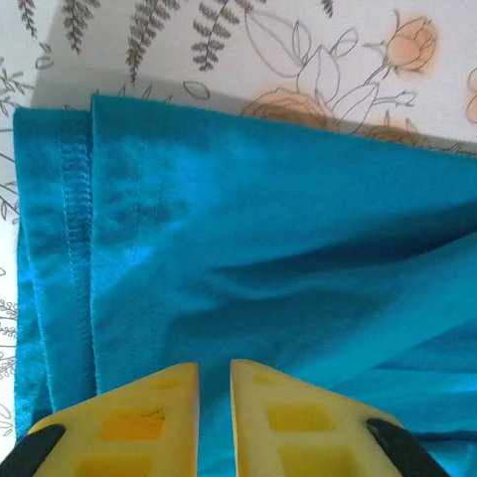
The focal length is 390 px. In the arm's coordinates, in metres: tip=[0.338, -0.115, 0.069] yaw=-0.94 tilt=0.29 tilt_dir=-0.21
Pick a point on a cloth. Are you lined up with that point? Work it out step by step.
Cloth: pixel (284, 229)
Going straight down, the gripper lands at: (184, 300)
Offset right in the picture ≈ 0.037 m
Offset up in the picture ≈ 0.025 m
Picture right, in the arm's axes = (cos(yaw), sin(yaw)) = (cos(-0.94), sin(-0.94)) = (0.590, -0.808)
Picture up, in the arm's axes = (-sin(yaw), cos(yaw)) = (0.808, 0.590)
Move = offset right · picture right + offset up · picture up = 0.037 · (0.590, -0.808) + 0.025 · (0.808, 0.590) = (0.042, -0.015) m
Goal = tip + move = (0.338, -0.115) + (0.042, -0.015) = (0.380, -0.130) m
Distance to move = √(0.042² + (-0.015)²) = 0.045 m
Lined up (within 0.02 m)? 0.045 ≥ 0.02, so no
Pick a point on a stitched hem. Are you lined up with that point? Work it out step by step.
Stitched hem: pixel (77, 199)
Going straight down, the gripper lands at: (184, 300)
Offset right in the picture ≈ -0.033 m
Offset up in the picture ≈ 0.039 m
Picture right, in the arm's axes = (cos(yaw), sin(yaw)) = (cos(-0.94), sin(-0.94)) = (0.590, -0.808)
Picture up, in the arm's axes = (-sin(yaw), cos(yaw)) = (0.808, 0.590)
Move = offset right · picture right + offset up · picture up = -0.033 · (0.590, -0.808) + 0.039 · (0.808, 0.590) = (0.012, 0.050) m
Goal = tip + move = (0.338, -0.115) + (0.012, 0.050) = (0.350, -0.065) m
Distance to move = √(0.012² + 0.050²) = 0.051 m
Lined up (within 0.02 m)? 0.051 ≥ 0.02, so no
